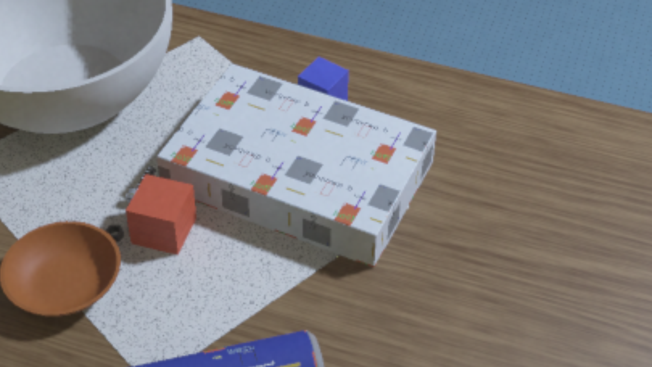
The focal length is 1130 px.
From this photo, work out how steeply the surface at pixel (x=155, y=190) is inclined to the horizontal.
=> 0°
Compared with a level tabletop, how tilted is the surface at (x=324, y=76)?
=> 0°
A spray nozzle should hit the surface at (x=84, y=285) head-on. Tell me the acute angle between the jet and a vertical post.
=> 2°
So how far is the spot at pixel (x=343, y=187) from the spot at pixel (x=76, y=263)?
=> 22 centimetres
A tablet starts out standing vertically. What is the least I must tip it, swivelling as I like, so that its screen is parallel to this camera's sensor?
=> 47°
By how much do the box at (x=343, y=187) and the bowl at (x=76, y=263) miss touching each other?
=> 7 centimetres
